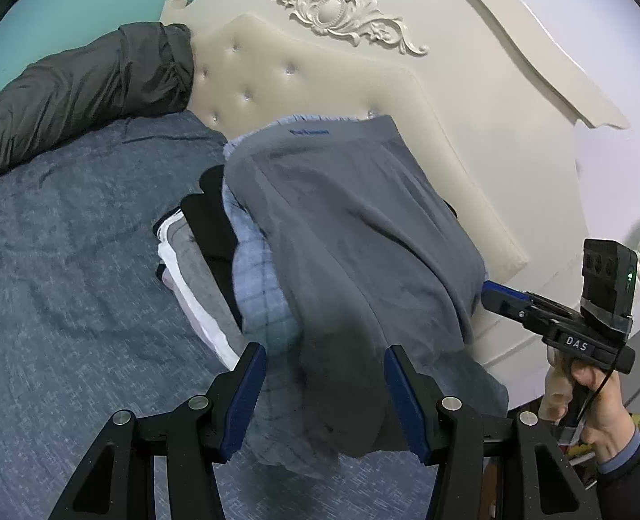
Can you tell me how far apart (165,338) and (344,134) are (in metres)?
0.324

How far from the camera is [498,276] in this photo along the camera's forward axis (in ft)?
1.291

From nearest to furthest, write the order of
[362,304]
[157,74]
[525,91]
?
1. [362,304]
2. [525,91]
3. [157,74]

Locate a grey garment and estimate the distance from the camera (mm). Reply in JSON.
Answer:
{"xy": [354, 239], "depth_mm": 174}

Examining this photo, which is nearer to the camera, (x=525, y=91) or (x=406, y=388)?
(x=406, y=388)

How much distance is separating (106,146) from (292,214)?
0.647m

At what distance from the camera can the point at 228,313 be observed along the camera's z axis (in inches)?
9.80

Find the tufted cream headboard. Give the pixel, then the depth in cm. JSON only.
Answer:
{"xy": [305, 82], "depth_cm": 44.1}

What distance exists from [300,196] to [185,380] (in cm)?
27.0

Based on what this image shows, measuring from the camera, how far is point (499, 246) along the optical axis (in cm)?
37.3

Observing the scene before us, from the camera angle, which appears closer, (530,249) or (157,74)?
(530,249)

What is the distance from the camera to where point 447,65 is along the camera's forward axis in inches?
12.12

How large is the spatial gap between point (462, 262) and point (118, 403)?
399 mm

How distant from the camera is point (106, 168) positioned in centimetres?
44.8

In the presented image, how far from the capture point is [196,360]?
31.4 centimetres

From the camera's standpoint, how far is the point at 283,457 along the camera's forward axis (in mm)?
127

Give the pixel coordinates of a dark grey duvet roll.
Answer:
[77, 87]

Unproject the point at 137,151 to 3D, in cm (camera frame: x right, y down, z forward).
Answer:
(-42.4, -25.8, 50.8)

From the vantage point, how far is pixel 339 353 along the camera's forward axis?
132 mm

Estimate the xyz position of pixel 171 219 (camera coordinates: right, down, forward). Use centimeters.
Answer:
(-23.0, -6.6, 38.3)
